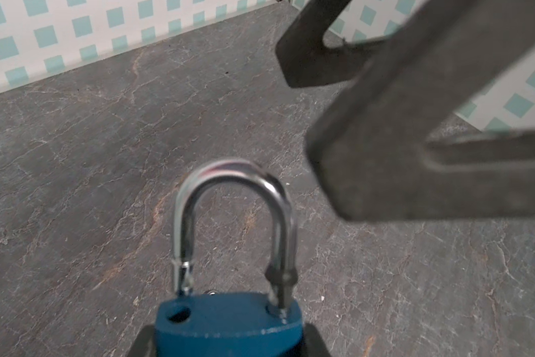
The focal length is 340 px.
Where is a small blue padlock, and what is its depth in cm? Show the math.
Location: (229, 338)
Edges: (160, 306), (293, 300)
Span in the image = √((293 − 160)² + (306 − 300)²) = 133 px
Actual span ≈ 3.5 cm
Distance = focal length × actual span / span in the image = 340 × 3.5 / 133 = 8.9 cm
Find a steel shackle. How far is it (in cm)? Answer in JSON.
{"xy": [232, 169], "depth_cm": 8.2}
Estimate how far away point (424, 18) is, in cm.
4.3
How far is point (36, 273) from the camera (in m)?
0.351
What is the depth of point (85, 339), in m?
0.318
